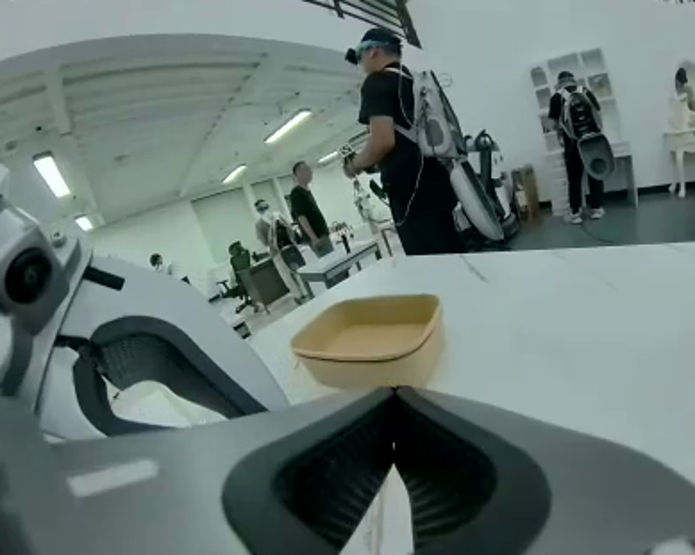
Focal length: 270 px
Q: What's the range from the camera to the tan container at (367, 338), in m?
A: 0.393 m
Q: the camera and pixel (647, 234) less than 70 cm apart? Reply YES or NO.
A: NO
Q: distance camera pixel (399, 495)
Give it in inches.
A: 6.5 in
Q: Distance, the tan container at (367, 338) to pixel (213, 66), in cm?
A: 337.5 cm
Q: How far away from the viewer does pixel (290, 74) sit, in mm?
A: 3008 mm
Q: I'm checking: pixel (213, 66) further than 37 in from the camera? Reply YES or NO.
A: YES
